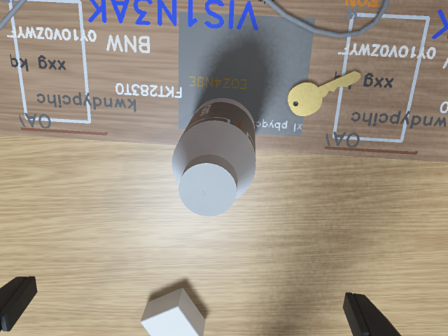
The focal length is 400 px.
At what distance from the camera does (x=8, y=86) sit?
0.307 meters

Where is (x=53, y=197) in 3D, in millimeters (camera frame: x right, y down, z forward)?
(-146, 25, 341)

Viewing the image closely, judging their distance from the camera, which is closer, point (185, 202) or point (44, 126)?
point (185, 202)

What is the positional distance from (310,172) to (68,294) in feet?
0.831

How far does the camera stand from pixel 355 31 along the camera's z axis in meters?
0.274

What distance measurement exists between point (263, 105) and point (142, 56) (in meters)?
0.097

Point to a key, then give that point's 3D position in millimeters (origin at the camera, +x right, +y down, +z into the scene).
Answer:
[315,93], at (67, -54, 291)

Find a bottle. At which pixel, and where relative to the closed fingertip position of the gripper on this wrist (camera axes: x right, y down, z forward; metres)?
[215,157], offset (0.007, -0.046, 0.079)

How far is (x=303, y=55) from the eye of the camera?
0.285 metres

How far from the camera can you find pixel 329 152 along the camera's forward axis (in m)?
0.310

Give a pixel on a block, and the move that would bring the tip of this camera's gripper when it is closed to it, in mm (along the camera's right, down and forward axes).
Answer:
(173, 316), offset (-33, 88, 216)

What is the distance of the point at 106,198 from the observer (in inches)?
13.29

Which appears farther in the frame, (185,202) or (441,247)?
(441,247)

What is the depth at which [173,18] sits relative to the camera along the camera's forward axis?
281 mm

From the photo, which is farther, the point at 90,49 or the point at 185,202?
the point at 90,49

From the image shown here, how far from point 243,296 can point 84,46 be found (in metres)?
0.250

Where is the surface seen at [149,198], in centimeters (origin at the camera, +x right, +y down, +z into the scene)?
(-6.3, 2.6, 33.5)

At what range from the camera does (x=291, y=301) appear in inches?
14.34

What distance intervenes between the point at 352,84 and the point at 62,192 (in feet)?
0.815

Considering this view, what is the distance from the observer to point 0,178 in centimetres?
33.7
